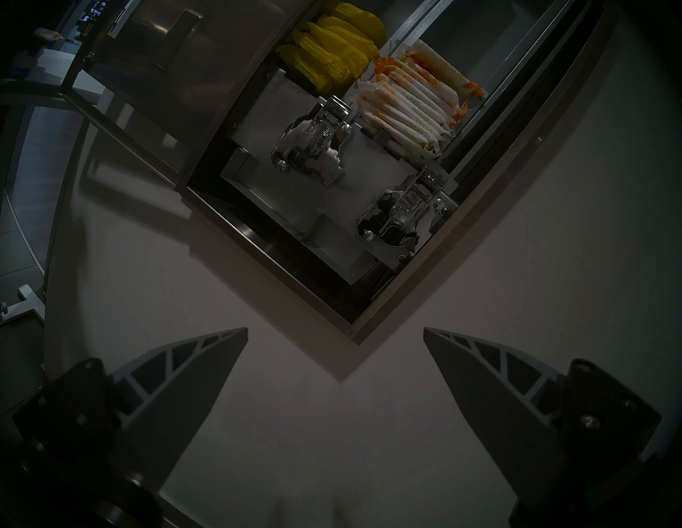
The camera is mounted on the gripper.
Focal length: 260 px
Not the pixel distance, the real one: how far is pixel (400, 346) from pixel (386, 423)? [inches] About 5.5 inches.
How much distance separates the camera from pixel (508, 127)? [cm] About 25.2 centimeters.
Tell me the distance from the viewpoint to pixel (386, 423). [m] About 0.388 meters.
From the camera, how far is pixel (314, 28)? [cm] About 25.7 centimeters.
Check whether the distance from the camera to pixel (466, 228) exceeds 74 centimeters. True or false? False.
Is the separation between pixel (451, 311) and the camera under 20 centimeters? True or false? False.
